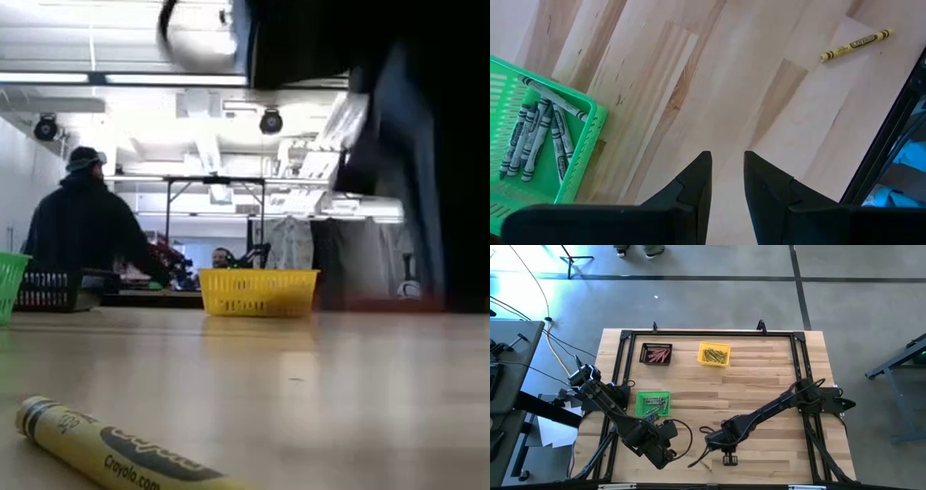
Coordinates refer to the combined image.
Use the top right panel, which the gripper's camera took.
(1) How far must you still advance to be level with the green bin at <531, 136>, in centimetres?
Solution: 12.6 centimetres
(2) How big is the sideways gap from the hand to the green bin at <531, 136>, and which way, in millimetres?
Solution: left 209 millimetres
